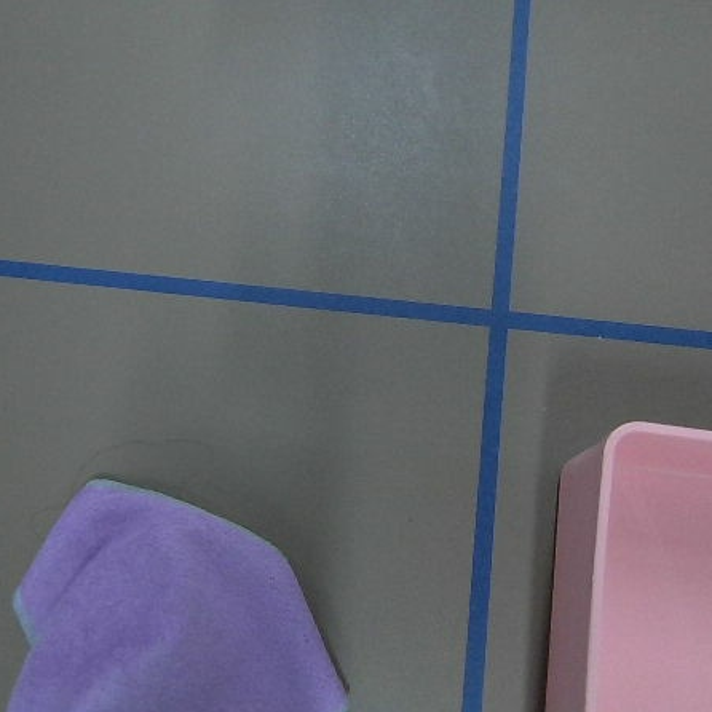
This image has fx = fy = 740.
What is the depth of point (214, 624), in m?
0.36
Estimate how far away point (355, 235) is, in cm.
43.5
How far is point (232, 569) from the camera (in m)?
0.38
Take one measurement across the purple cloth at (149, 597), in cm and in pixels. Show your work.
Actual size ~ 15.3 cm
Endpoints: (15, 597), (302, 597)
Size in the image = 302 - 15 = 287 px
